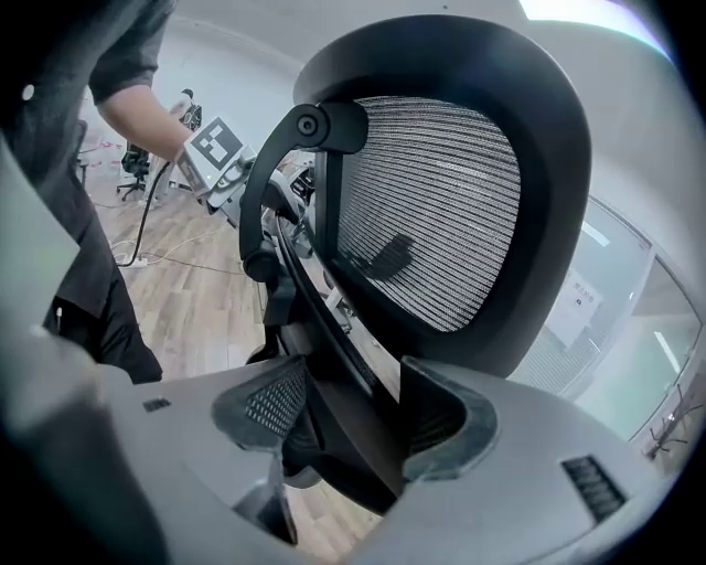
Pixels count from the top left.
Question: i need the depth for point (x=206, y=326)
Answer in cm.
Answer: 82.4 cm.

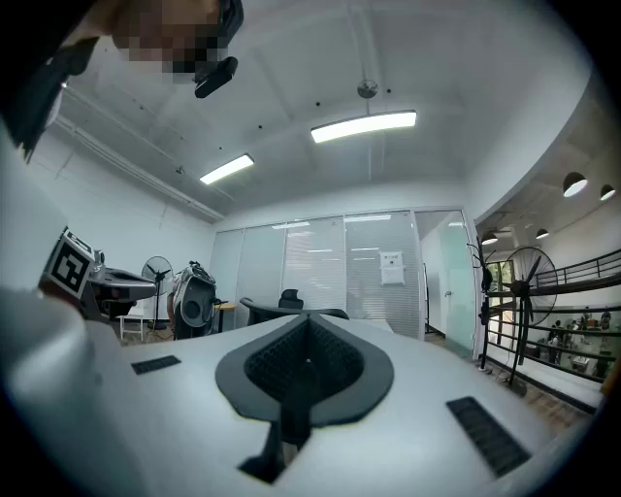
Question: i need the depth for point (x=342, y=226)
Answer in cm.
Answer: 230.3 cm.

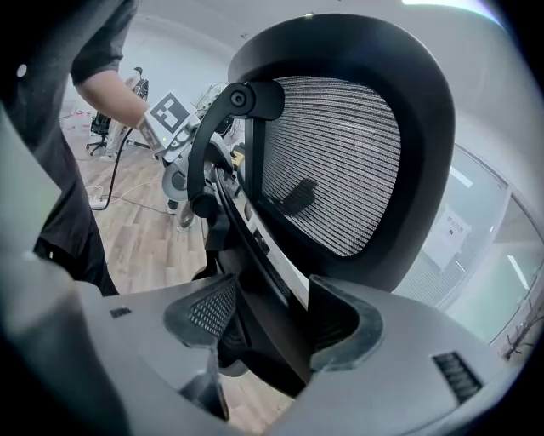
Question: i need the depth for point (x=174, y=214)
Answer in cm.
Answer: 122.1 cm.

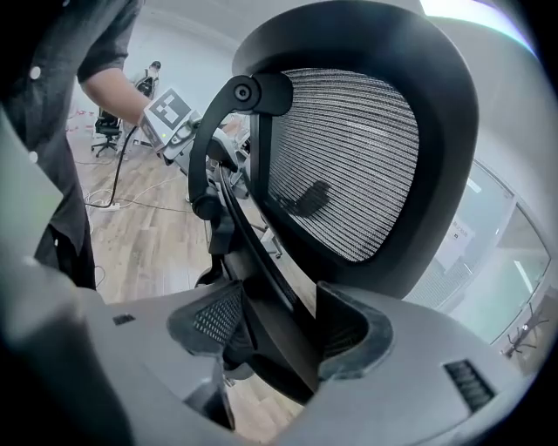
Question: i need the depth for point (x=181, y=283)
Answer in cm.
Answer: 76.8 cm.

